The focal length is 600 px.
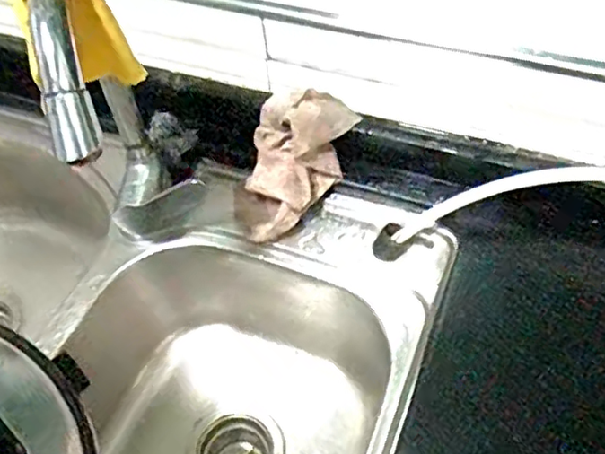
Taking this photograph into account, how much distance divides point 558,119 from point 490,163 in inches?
3.06

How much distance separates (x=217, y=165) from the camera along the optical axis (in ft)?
2.289

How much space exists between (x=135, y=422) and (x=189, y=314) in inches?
5.56

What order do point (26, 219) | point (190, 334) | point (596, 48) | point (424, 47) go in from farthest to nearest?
point (26, 219) → point (190, 334) → point (424, 47) → point (596, 48)

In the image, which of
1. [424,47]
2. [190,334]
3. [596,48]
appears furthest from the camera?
[190,334]

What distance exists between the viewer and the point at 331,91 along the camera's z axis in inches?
24.40

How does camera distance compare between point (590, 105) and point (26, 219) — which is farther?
point (26, 219)

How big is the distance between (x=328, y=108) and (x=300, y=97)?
0.032 meters

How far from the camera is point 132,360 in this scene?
0.744 m

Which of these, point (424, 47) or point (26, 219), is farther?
point (26, 219)

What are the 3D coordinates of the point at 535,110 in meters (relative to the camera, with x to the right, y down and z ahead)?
(0.225, -0.112, 0.583)

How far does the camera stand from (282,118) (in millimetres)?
620

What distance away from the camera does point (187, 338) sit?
2.415 feet

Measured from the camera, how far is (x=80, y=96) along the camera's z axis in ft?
1.186

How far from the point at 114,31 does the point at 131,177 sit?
22.7cm

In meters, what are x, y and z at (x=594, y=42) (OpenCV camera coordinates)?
(0.258, -0.163, 0.533)

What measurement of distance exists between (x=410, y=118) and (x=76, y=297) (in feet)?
1.263

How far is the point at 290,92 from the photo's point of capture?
2.029 ft

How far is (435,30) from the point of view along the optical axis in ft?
1.944

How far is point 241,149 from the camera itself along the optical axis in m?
0.705

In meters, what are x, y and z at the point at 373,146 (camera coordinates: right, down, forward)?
(0.072, -0.081, 0.610)

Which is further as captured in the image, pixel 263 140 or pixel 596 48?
pixel 263 140

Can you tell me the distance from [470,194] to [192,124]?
31.1cm
